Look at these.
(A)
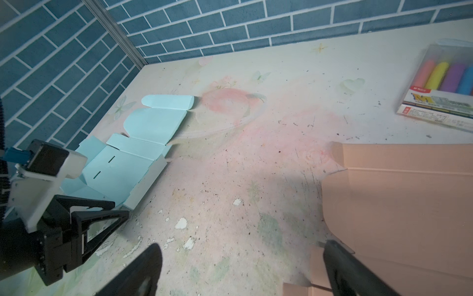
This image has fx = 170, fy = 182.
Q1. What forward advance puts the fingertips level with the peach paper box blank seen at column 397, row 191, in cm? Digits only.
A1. 10.2

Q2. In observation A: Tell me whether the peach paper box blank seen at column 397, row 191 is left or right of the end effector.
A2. right

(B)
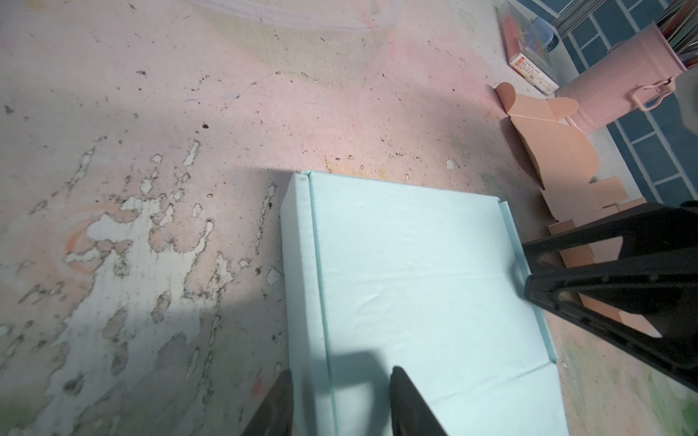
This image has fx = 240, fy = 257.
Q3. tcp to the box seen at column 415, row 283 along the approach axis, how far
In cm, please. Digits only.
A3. 3.6

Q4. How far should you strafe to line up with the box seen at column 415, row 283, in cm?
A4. right: 3.8

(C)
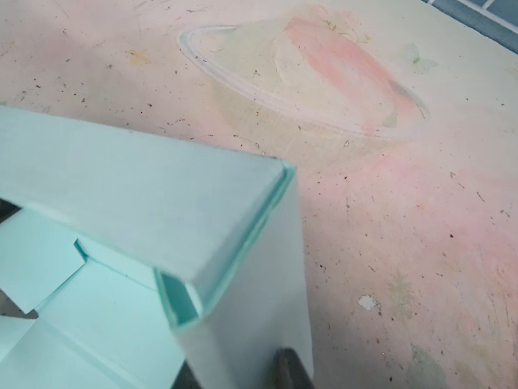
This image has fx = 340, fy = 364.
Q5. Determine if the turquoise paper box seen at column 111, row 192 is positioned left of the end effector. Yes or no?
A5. Yes.

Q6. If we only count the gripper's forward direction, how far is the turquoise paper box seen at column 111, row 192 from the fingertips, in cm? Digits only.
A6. 1.4

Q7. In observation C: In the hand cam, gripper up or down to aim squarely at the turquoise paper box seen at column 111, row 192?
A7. up

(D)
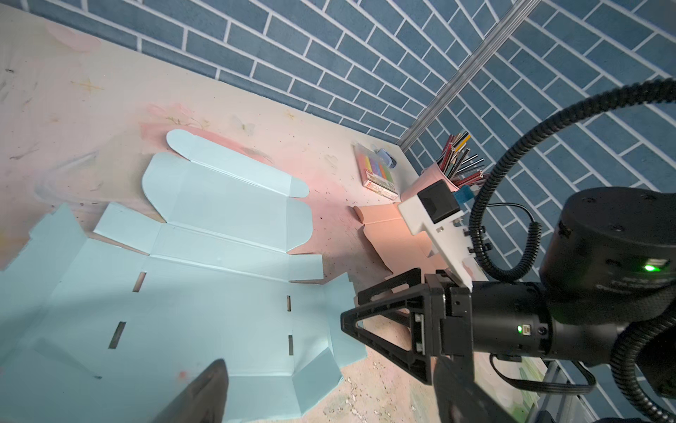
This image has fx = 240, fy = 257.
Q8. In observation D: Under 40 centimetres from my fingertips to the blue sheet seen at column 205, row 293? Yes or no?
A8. Yes.

